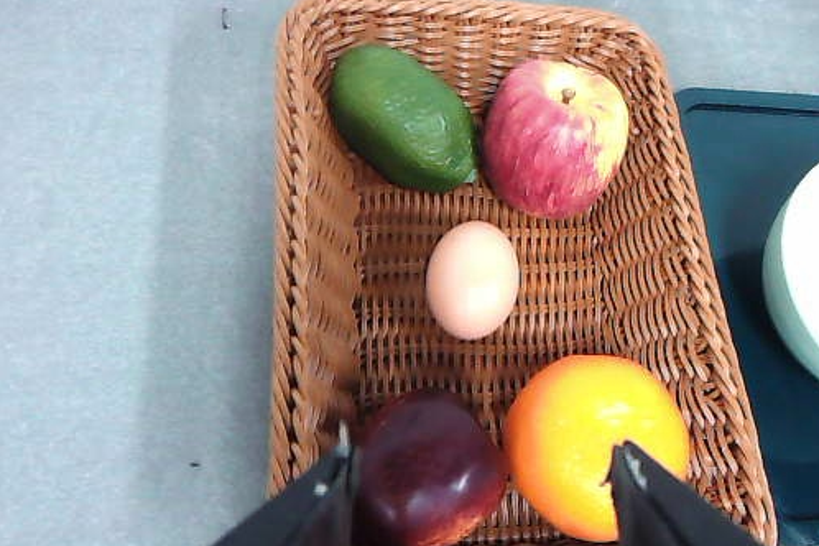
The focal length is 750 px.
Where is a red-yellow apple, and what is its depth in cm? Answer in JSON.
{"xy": [556, 124], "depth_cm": 34.3}
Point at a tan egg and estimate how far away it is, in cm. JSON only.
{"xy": [472, 270], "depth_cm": 34.1}
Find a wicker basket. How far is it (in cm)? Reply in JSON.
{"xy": [619, 278], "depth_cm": 38.8}
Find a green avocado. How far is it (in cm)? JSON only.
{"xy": [398, 115], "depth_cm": 35.2}
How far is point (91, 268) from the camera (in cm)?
35.7
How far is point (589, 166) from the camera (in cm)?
35.5
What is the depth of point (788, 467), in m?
0.385
